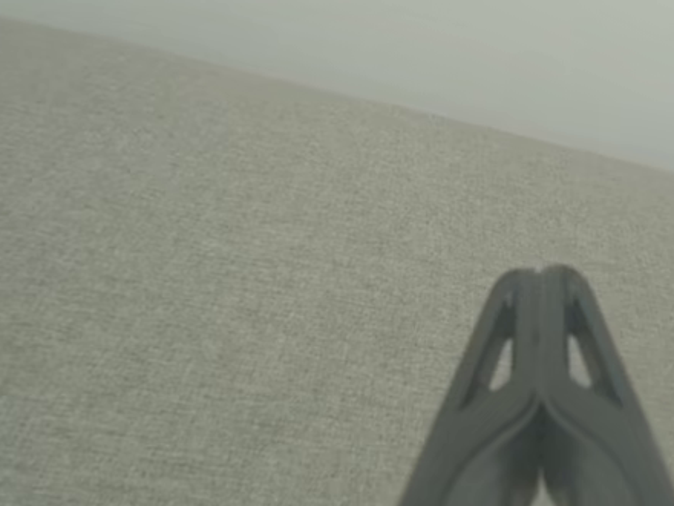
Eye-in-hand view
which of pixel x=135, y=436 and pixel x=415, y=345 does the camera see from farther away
Pixel x=415, y=345.
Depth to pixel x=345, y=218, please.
Approximately 13.6 inches.
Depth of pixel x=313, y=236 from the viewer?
Approximately 13.0 inches.
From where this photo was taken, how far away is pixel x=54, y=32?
Approximately 19.3 inches.
